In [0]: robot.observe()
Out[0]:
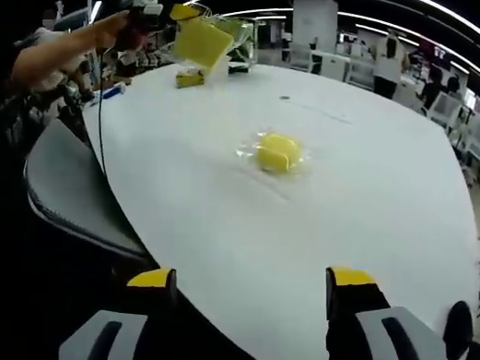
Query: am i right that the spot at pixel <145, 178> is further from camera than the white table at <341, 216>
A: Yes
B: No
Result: A: Yes
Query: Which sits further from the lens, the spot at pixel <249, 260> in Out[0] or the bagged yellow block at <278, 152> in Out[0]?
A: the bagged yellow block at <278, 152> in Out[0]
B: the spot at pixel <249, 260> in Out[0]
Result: A: the bagged yellow block at <278, 152> in Out[0]
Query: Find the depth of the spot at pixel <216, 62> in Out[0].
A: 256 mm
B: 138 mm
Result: A: 256 mm
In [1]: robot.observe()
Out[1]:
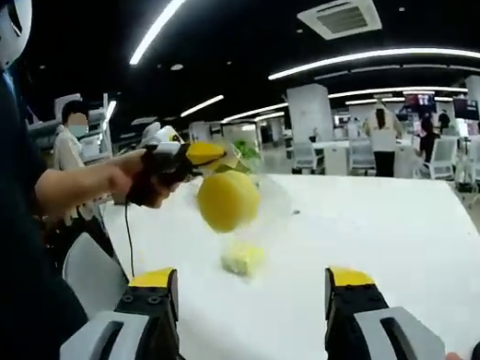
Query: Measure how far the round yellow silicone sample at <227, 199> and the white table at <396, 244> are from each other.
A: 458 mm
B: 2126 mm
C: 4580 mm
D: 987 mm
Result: A: 458 mm
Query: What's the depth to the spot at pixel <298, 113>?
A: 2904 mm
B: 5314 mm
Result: B: 5314 mm
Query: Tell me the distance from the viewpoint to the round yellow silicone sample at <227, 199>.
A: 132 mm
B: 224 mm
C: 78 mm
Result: B: 224 mm
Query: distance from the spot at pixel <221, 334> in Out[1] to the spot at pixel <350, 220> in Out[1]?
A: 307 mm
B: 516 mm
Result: B: 516 mm
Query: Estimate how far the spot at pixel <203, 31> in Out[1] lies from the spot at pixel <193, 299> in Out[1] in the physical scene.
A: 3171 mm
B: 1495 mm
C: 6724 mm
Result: A: 3171 mm
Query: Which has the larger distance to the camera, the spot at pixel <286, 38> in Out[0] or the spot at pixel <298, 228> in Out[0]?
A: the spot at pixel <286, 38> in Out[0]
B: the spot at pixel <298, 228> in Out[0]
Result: A: the spot at pixel <286, 38> in Out[0]
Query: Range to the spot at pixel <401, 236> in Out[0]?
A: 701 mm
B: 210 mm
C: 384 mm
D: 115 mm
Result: B: 210 mm
